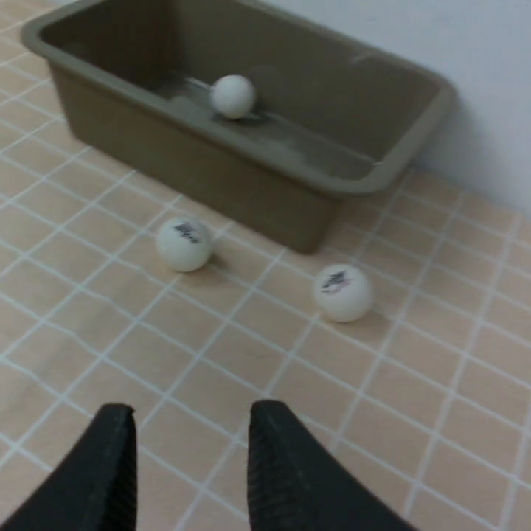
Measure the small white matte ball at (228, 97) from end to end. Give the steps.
True span ≈ 4.2 cm
Endpoints: (210, 97), (255, 97)
Span in pixels = 255 - 210 = 45 px
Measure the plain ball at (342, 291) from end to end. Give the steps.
True span ≈ 4.0 cm
Endpoints: (327, 267), (358, 318)
Span in pixels = √((358 - 327)² + (318 - 267)²) = 60 px
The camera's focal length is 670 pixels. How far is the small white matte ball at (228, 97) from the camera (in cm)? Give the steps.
Distance = focal length · true span / span in pixels = 670 · 4.2 / 45 = 62.5 cm
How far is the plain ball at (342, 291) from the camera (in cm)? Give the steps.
Distance = focal length · true span / span in pixels = 670 · 4.0 / 60 = 44.7 cm
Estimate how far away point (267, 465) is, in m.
0.099
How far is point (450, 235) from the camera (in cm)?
55.6
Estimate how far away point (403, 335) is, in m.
0.467
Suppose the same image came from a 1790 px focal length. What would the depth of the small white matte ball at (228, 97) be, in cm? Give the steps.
Distance = focal length · true span / span in pixels = 1790 · 4.2 / 45 = 167.1 cm
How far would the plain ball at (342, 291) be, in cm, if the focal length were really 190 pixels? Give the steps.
Distance = focal length · true span / span in pixels = 190 · 4.0 / 60 = 12.7 cm
